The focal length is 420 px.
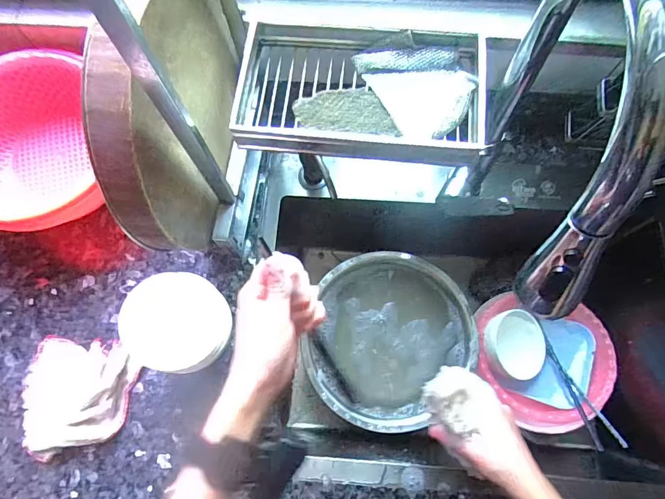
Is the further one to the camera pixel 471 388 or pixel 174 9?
pixel 471 388

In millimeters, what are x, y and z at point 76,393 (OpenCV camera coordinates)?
(-324, 182, 524)

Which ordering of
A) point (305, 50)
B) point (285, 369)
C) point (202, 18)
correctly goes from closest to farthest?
point (285, 369) < point (202, 18) < point (305, 50)

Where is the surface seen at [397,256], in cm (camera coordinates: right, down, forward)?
(11.5, 1.2, 73.1)

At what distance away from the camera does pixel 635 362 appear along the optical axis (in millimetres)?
642

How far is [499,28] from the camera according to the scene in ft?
1.401

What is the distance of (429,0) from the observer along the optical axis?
44.9cm

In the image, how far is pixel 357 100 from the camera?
46.9 cm

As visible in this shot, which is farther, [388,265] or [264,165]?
[388,265]

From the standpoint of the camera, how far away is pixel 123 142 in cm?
34.7

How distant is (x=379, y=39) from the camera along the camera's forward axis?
487 mm

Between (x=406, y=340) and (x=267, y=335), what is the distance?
382mm

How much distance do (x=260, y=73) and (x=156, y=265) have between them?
30.4cm

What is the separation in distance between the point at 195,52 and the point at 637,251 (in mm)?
669

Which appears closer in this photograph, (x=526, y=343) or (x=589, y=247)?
(x=589, y=247)

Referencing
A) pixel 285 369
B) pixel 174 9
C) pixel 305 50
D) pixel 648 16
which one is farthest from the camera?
pixel 305 50

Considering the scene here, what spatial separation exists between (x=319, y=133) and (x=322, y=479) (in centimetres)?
40.8

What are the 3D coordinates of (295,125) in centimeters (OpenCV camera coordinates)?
(-4.1, -13.8, 46.2)

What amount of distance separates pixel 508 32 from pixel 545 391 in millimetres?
519

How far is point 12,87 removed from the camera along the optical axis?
579 millimetres

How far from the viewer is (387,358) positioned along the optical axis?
0.672 meters

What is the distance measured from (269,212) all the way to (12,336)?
0.394 meters

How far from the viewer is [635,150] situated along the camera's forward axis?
0.222m
